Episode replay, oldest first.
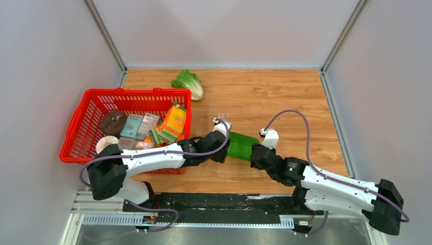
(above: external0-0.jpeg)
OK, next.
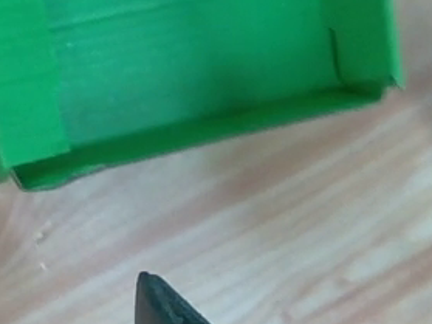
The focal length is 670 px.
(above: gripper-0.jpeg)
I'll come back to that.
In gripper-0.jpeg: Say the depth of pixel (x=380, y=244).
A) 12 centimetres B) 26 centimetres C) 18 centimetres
B
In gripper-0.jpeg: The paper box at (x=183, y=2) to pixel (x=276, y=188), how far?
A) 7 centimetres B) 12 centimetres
A
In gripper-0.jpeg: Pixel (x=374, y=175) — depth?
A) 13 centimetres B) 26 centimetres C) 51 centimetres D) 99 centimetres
B
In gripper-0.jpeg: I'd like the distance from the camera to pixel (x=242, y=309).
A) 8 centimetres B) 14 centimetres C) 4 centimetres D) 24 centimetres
D
